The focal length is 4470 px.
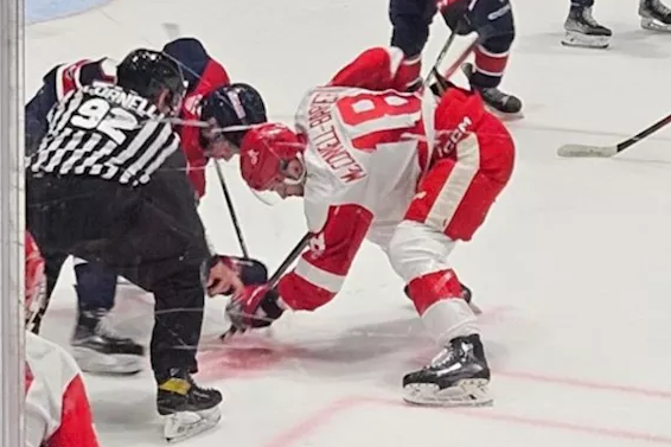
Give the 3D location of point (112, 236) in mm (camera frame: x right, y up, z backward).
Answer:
(-277, -16, -5531)

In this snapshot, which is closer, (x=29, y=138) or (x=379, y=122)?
(x=29, y=138)

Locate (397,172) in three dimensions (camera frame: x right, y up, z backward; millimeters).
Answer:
(95, 78, -6808)

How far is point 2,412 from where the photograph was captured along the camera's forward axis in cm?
348

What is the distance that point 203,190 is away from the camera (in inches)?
247

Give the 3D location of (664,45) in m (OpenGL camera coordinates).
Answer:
(0.92, 0.50, -12.48)

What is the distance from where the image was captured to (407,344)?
723cm

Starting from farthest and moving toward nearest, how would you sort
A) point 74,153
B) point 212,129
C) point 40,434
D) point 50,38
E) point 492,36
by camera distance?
point 492,36, point 50,38, point 212,129, point 74,153, point 40,434

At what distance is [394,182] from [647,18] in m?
6.16

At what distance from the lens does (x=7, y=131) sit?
3405 millimetres

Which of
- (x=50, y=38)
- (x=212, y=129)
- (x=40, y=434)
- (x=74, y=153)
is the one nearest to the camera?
(x=40, y=434)

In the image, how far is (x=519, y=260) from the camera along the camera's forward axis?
8.25 meters

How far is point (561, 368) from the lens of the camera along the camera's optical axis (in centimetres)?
707

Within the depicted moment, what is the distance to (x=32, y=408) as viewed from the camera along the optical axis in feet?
12.8

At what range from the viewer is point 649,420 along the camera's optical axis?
6.61 metres

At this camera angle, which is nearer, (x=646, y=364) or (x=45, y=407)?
(x=45, y=407)

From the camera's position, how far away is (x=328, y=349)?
715cm

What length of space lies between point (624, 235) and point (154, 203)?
9.58ft

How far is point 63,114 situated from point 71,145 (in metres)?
0.18

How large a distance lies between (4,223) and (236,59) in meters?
7.83

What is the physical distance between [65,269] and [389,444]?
147 centimetres

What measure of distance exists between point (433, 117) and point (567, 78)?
4699mm

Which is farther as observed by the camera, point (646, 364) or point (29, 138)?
point (646, 364)
